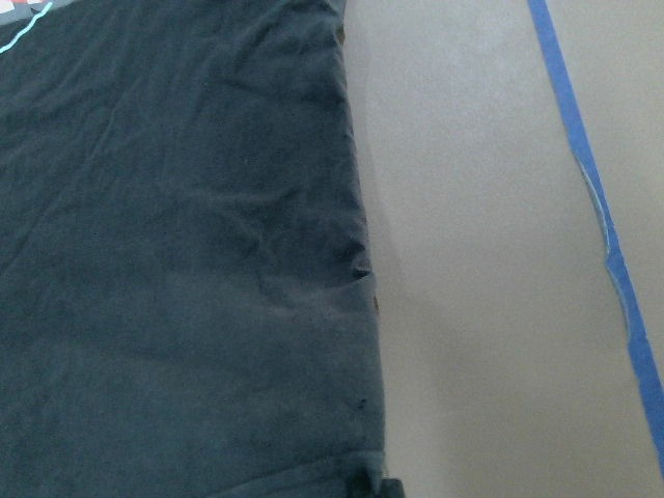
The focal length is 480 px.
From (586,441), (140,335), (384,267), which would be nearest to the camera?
(586,441)

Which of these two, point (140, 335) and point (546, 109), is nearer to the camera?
point (546, 109)

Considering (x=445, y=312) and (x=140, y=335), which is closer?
(x=445, y=312)

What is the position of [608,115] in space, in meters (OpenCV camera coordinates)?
(0.149, -0.072, 0.260)

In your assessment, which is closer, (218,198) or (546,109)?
(546,109)

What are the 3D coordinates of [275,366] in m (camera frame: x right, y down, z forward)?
(-0.032, 0.065, 0.262)

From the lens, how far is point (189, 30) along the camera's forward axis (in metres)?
0.349

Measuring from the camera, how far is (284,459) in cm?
24.5

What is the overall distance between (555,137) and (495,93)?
43 mm

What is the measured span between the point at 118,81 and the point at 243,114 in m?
0.109

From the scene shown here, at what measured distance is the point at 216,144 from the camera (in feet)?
1.037

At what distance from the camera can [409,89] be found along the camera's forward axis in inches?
11.60

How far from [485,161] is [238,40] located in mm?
190

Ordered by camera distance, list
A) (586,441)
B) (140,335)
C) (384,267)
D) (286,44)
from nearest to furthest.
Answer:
(586,441), (384,267), (140,335), (286,44)

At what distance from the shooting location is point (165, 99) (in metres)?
0.337

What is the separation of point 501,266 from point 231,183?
169 mm

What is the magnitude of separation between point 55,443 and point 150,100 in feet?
0.757

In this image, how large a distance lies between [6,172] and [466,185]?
1.059 ft

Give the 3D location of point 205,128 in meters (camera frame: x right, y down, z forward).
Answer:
(-0.085, -0.080, 0.322)

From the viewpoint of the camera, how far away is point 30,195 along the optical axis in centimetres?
34.0

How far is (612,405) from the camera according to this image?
224 mm

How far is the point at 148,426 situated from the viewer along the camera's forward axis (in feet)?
0.894

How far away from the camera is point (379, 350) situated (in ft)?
0.814
